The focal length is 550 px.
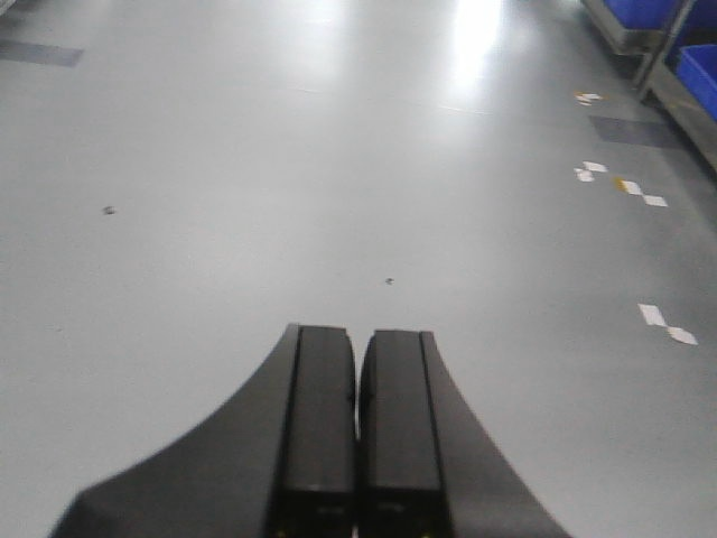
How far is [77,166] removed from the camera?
60.56 inches

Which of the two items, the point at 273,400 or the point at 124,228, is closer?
the point at 273,400

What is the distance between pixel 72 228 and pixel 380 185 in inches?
33.40

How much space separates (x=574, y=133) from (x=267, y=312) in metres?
1.422

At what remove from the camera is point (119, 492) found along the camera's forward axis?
0.073 meters

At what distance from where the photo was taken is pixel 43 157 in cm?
154.0

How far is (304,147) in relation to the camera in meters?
1.764

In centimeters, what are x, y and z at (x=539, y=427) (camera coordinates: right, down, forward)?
(41.6, 38.9, 118.6)

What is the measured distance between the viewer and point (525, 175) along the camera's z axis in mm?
1838

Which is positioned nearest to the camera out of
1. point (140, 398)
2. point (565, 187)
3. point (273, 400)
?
point (273, 400)

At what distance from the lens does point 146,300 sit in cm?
125.2

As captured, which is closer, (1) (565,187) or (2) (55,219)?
(2) (55,219)

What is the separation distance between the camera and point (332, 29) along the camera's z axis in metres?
2.405

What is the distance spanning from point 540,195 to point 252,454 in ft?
5.955

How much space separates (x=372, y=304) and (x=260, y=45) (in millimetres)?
1330

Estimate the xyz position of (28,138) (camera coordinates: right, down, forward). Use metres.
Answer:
(-0.896, -0.303, 1.591)

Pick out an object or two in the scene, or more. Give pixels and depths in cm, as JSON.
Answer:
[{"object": "floor", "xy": [281, 169], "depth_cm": 166.5}]

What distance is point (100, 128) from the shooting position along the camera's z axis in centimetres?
167.3
